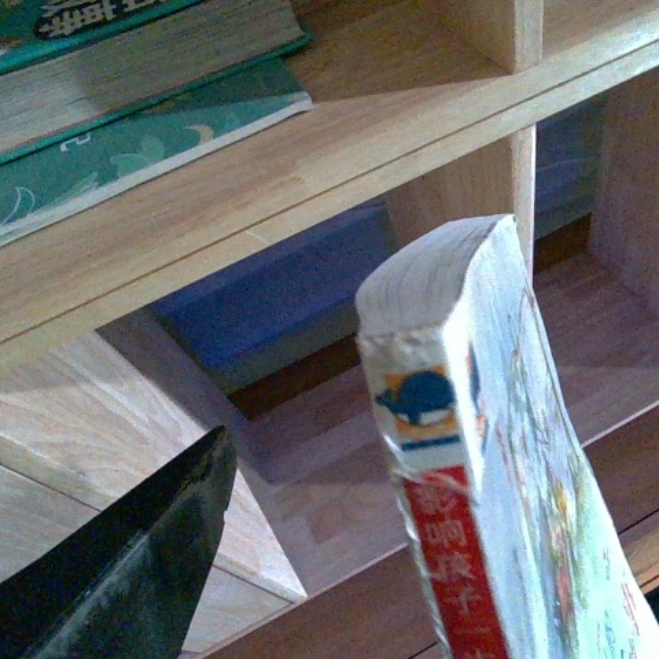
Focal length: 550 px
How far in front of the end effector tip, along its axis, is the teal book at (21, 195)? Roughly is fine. approximately 8 in
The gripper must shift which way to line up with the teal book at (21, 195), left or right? left
